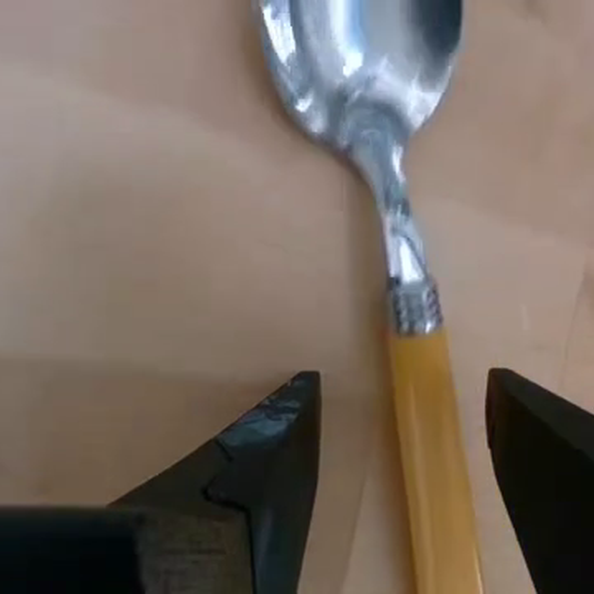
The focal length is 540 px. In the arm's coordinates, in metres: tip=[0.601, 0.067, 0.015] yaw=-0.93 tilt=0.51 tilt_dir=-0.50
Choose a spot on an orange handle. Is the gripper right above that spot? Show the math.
Orange handle: at (444, 535)
Spot straight below the gripper: (397, 395)
Gap right in the image: about 0.009 m
Gap up in the image: about -0.030 m
Image right, in the arm's axes = (cos(yaw), sin(yaw)) = (cos(-0.93), sin(-0.93)) = (0.598, -0.802)
Image up, in the arm's axes = (-sin(yaw), cos(yaw)) = (0.802, 0.598)
Move = gap right * image right + gap up * image up = 0.009 * (0.598, -0.802) + (-0.030) * (0.802, 0.598) = (-0.019, -0.025) m
Target = tip + move = (0.601, 0.067) + (-0.019, -0.025) = (0.582, 0.042) m
Length of the move = sqrt((-0.019)^2 + (-0.025)^2) = 0.031 m
Lined up (within 0.02 m)? 0.031 >= 0.02, so no
